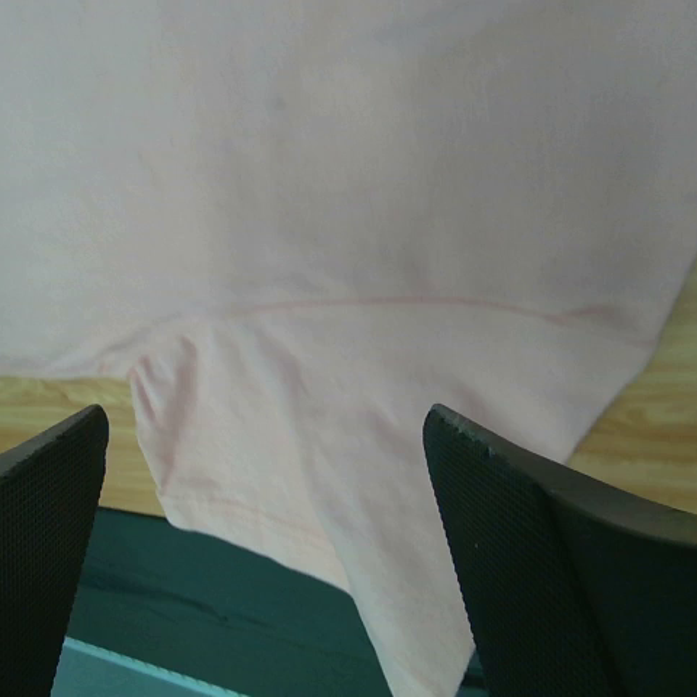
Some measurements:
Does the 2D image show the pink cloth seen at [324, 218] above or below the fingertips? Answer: above
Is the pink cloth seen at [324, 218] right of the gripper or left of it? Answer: right
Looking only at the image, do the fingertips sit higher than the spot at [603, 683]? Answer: yes
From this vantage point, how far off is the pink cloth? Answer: 21.7 centimetres
